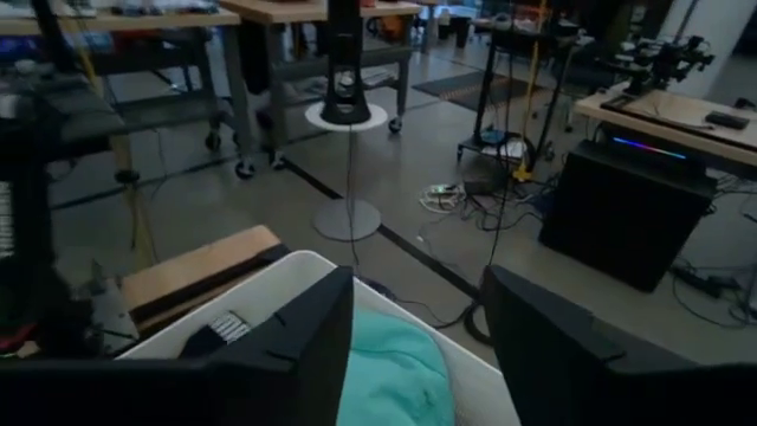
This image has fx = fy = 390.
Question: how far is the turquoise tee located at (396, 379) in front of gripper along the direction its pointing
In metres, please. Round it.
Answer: 0.19

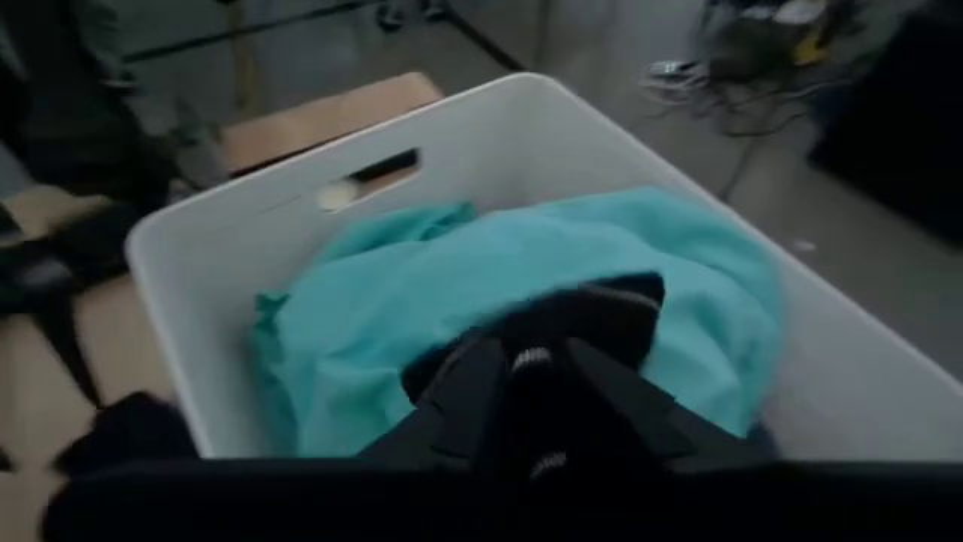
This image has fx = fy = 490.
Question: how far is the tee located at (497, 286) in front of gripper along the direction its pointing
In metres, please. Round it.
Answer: 0.14

